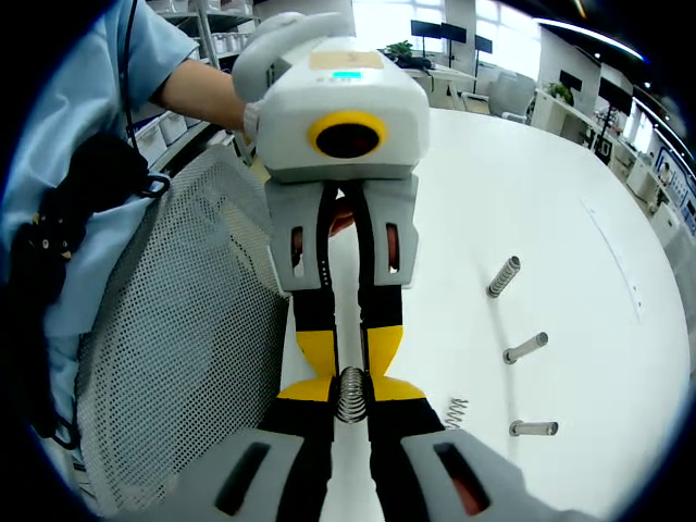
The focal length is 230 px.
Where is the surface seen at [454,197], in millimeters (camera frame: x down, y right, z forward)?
(-111, 156, 316)

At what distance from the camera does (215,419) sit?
0.152 meters

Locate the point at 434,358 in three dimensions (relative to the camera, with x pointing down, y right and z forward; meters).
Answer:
(0.083, 0.077, 0.195)

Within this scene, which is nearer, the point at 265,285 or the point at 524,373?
the point at 524,373

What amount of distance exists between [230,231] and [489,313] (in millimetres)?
305

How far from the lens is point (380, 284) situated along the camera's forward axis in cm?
12.4

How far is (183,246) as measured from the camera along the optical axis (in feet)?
0.588

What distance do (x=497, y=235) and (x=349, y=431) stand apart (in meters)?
0.295

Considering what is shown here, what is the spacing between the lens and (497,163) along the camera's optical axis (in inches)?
14.63

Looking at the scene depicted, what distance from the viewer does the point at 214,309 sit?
0.658 feet

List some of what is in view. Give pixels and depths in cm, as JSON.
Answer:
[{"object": "spring", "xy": [350, 395], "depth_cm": 10.3}]

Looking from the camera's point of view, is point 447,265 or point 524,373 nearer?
point 524,373

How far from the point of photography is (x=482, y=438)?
0.466ft

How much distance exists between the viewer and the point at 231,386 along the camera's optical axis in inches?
7.21

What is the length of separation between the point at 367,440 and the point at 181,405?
16.6 centimetres

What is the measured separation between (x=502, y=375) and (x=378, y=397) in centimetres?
17.0

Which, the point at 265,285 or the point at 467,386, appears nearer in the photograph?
the point at 467,386

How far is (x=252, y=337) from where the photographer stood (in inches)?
9.12
